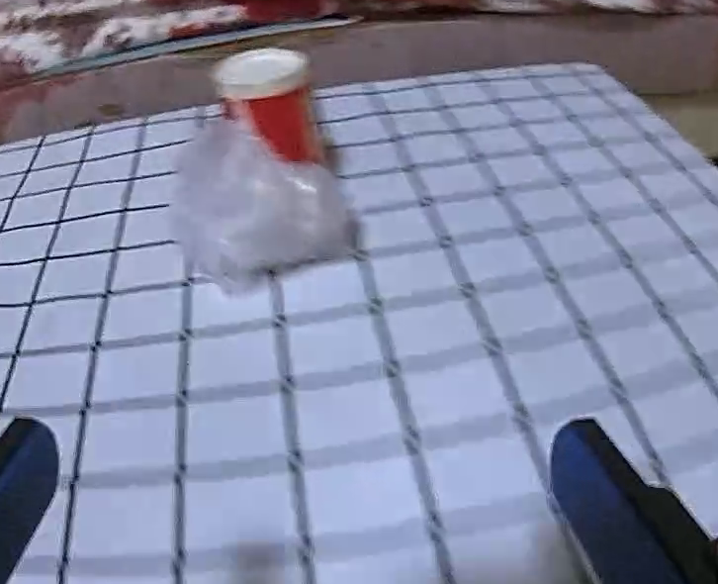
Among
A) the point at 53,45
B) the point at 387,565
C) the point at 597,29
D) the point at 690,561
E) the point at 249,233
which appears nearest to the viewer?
the point at 690,561

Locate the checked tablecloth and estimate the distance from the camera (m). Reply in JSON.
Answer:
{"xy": [416, 465], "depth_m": 0.222}

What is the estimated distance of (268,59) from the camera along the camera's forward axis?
1.051 ft

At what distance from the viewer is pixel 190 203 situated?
11.04 inches

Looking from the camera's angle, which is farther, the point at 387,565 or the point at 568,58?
the point at 568,58

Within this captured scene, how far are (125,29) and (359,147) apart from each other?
25.5 cm

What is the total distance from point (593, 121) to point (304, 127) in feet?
0.738

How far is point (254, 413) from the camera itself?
24.3 centimetres

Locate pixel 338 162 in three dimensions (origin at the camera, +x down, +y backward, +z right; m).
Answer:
(-0.083, -0.383, -0.013)

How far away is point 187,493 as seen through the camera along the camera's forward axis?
8.47 inches

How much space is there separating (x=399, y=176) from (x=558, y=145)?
0.117 metres

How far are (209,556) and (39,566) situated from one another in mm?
67

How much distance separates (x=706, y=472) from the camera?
20.4 centimetres

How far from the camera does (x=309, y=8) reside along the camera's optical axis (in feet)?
1.611

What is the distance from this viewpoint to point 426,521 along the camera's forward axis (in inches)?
8.05

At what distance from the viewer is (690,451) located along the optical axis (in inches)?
8.36

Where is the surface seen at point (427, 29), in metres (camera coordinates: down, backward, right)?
(-0.235, -0.509, 0.066)

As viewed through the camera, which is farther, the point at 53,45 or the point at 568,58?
the point at 568,58
